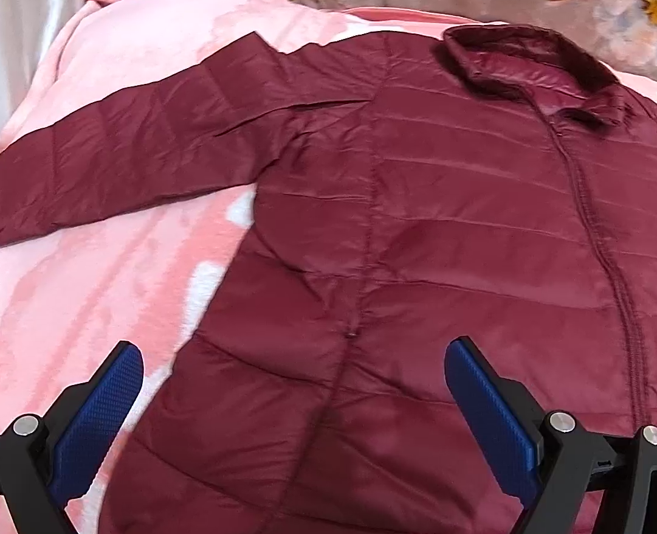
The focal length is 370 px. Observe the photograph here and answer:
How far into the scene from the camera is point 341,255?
215 millimetres

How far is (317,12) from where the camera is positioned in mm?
455

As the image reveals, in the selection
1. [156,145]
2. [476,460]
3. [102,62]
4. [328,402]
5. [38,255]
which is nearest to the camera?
[476,460]

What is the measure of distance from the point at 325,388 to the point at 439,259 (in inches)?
3.85

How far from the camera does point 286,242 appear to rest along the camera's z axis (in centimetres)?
22.1

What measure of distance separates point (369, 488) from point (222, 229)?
6.93 inches

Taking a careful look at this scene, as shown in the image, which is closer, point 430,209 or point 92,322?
point 92,322

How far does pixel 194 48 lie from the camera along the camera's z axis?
0.339 m

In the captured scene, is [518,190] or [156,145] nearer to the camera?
[518,190]

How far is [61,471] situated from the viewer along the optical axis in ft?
0.178

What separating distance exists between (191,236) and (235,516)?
0.171 meters

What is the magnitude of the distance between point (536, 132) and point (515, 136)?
33 millimetres

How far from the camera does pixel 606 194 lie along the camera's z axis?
250 mm

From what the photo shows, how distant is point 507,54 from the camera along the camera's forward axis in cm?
37.7

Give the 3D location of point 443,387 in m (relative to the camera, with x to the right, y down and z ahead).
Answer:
(0.053, 0.055, 0.161)

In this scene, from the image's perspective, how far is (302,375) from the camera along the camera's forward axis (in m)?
0.169

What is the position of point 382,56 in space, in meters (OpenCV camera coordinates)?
(0.063, -0.224, 0.358)

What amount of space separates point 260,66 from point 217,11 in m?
0.158

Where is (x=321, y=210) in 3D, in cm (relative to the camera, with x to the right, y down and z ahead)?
(-0.4, -3.6, 23.5)

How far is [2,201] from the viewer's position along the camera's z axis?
0.240 metres

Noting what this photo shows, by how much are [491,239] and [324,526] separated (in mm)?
181

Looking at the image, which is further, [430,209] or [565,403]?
[430,209]

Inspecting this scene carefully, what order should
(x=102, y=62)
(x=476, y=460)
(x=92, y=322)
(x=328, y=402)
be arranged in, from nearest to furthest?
(x=476, y=460), (x=328, y=402), (x=92, y=322), (x=102, y=62)
